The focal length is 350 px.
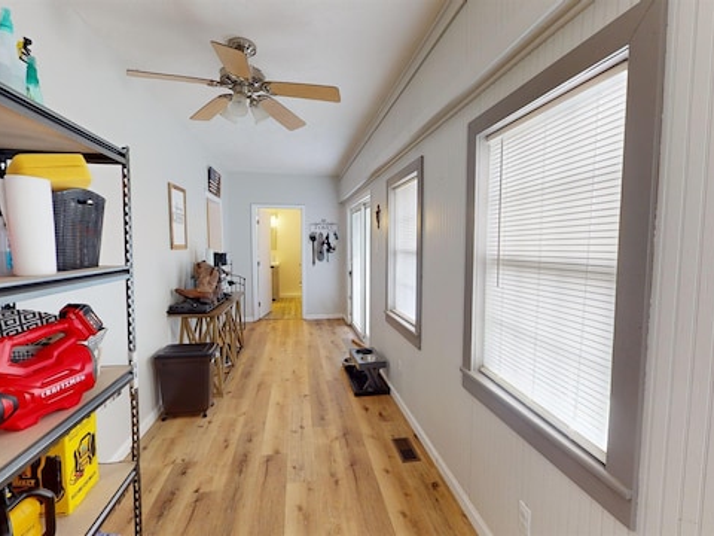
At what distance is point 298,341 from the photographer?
16.2 feet

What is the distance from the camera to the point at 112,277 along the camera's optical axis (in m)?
1.18

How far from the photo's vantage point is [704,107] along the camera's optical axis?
775mm

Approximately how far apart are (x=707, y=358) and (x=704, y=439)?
18 cm

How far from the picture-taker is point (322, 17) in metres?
1.89

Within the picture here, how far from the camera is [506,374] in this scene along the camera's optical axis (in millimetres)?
1621

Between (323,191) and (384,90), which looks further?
(323,191)

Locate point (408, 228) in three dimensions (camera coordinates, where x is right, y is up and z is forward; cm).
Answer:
(42, 33, 291)

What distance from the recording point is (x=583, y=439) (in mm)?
1152

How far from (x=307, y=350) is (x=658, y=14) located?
168 inches

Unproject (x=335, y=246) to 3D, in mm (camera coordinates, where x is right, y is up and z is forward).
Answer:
(-405, 390, 6331)

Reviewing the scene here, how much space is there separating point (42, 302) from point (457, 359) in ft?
6.72

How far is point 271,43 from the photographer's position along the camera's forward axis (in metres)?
2.14

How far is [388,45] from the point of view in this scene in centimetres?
219

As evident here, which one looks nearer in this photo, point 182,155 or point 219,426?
point 219,426

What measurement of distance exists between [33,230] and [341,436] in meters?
2.23

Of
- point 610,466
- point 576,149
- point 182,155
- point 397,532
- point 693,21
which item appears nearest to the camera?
point 693,21

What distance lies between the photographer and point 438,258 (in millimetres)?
2197

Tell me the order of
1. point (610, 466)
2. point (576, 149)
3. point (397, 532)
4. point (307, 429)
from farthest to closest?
point (307, 429) > point (397, 532) > point (576, 149) > point (610, 466)

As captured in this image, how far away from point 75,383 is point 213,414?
204 cm

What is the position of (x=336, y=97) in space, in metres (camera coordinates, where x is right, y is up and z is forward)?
(-0.13, 1.05, 2.17)

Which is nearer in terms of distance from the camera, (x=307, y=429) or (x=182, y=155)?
(x=307, y=429)

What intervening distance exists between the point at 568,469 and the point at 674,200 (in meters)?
0.87
